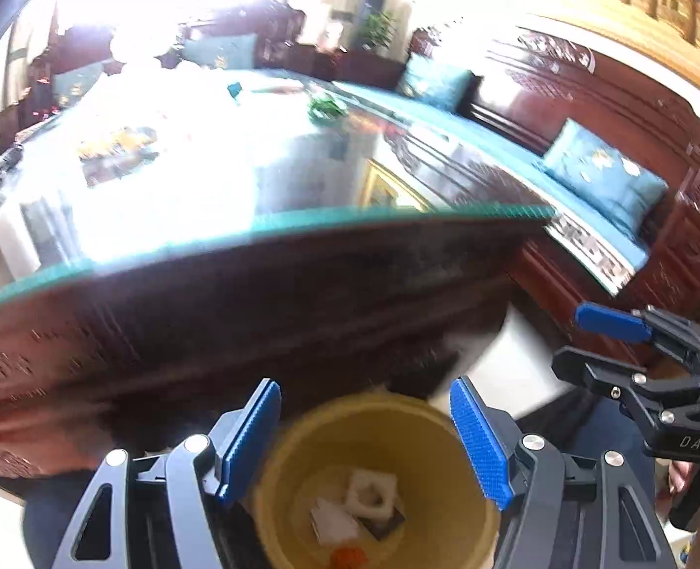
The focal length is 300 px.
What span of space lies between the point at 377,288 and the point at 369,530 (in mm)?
444

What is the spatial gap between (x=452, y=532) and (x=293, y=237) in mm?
456

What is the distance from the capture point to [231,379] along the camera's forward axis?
10.00 inches

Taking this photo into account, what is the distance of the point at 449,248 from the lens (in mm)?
286

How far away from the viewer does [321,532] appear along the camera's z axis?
1.265 ft

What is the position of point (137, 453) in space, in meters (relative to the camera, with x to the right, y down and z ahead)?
(-0.246, 0.184, 0.239)

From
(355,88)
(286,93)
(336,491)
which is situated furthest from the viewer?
(355,88)

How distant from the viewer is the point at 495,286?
0.409 m

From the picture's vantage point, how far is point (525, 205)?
0.977ft

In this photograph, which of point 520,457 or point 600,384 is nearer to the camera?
point 520,457

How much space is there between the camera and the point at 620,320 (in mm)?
145

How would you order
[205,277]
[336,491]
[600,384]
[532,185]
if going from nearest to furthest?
1. [600,384]
2. [205,277]
3. [336,491]
4. [532,185]

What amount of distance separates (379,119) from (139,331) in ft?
1.469

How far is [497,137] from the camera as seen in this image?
48.20 inches

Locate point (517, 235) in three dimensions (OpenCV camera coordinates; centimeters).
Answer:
(21.6, -6.7, 34.7)

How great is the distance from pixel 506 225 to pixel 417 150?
143mm

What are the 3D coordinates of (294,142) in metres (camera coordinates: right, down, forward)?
(-0.057, -0.143, 0.277)

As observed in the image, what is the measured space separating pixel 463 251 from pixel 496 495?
0.279 m

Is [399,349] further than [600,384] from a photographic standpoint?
Yes

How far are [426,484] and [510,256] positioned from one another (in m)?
0.389

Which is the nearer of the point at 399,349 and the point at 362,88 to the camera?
the point at 399,349

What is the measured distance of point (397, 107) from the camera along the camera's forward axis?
1143 millimetres

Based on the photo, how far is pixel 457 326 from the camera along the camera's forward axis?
0.405 meters
